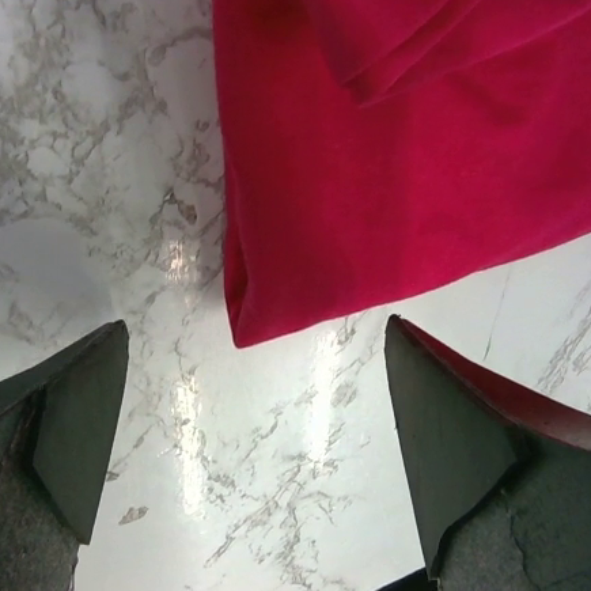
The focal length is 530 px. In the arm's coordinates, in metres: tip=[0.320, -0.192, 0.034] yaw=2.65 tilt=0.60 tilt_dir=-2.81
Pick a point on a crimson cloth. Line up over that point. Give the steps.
Crimson cloth: at (447, 108)
Where the gripper would land: (243, 321)
Gap right in the image ≈ 0.065 m
Gap up in the image ≈ 0.056 m
Image right, in the arm's axes = (cos(yaw), sin(yaw)) = (cos(2.65), sin(2.65)) = (-0.882, 0.472)
Image up, in the arm's axes = (-sin(yaw), cos(yaw)) = (-0.472, -0.882)
Move = gap right · image right + gap up · image up = 0.065 · (-0.882, 0.472) + 0.056 · (-0.472, -0.882) = (-0.084, -0.019) m
Target = tip + move = (0.320, -0.192) + (-0.084, -0.019) = (0.236, -0.211) m
Length of the move = √((-0.084)² + (-0.019)²) = 0.086 m
Lined up to begin with (within 0.02 m)? 0.086 ≥ 0.02, so no
